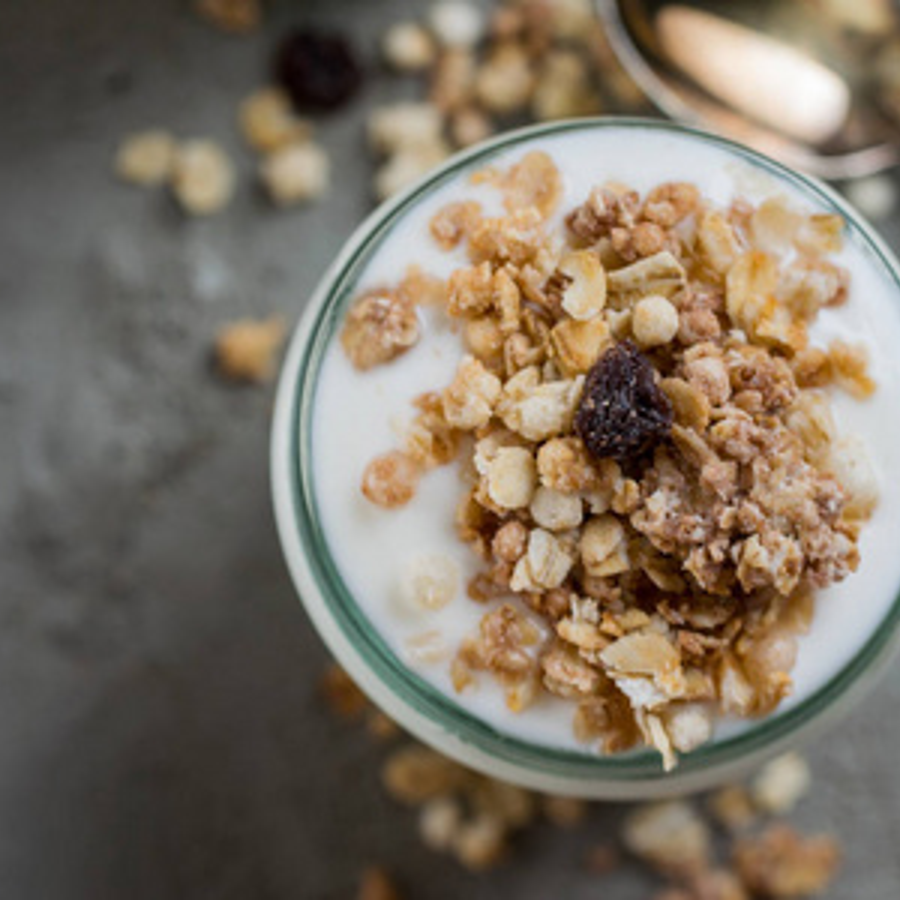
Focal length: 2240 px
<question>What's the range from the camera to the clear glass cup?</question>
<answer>24 cm</answer>
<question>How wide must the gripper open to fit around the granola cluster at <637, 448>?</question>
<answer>5 cm</answer>
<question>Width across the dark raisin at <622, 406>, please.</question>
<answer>1 cm</answer>
